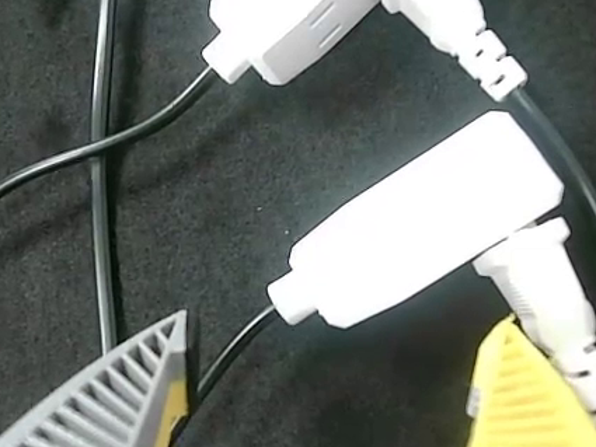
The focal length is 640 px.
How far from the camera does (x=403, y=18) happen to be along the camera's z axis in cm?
15.7

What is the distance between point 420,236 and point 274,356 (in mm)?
47

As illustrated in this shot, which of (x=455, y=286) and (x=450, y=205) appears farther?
(x=455, y=286)

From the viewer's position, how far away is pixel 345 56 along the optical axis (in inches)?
6.21

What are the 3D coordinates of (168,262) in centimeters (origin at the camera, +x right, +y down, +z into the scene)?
(-3.2, 1.0, 15.6)

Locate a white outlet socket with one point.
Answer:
[424,220]

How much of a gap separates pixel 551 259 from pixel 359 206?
0.114ft

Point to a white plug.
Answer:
[550,311]

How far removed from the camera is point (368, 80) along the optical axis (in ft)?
0.51

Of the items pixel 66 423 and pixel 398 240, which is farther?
pixel 398 240

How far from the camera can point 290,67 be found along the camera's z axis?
15.1cm

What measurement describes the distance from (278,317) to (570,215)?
0.07 metres

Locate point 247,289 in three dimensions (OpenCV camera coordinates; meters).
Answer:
(-0.012, 0.016, 0.150)

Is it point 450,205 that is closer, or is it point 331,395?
point 450,205

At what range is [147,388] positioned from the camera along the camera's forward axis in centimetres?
10.2

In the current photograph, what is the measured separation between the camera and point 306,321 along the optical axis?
5.72 inches

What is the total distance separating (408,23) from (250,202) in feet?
0.19

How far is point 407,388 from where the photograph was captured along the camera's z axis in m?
0.14

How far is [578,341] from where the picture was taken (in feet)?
0.40
